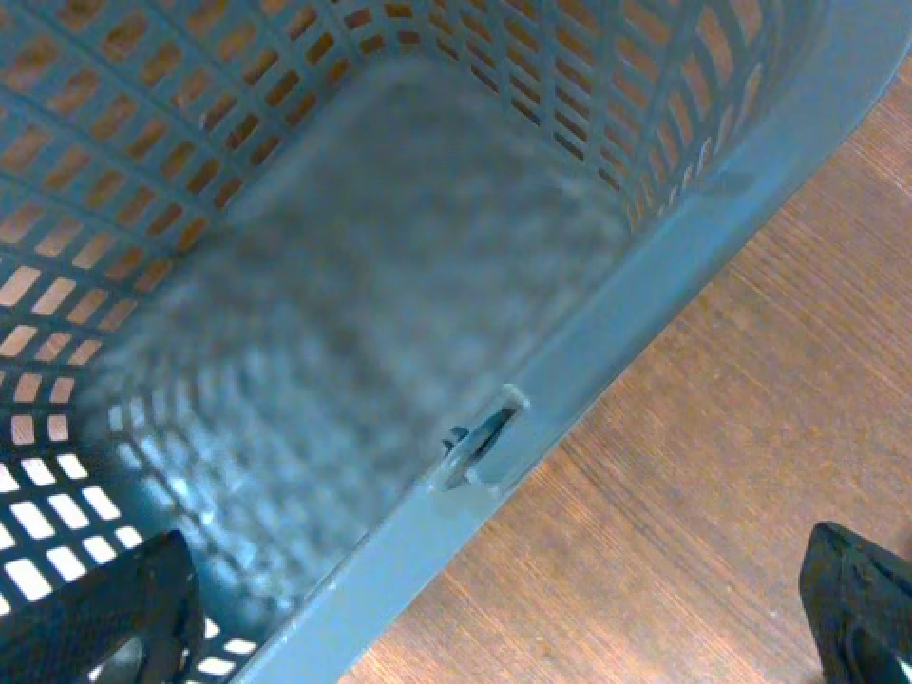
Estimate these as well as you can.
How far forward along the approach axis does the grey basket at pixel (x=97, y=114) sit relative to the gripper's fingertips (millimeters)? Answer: Looks like 254 millimeters.
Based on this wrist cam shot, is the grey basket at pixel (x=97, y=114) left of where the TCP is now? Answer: Yes
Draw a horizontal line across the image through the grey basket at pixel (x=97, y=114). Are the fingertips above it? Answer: No.
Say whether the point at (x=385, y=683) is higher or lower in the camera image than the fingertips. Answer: In the camera image, the point at (x=385, y=683) appears lower than the fingertips.
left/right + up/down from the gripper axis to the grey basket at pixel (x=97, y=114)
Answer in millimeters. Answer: Move 204 millimeters left and 41 millimeters up.
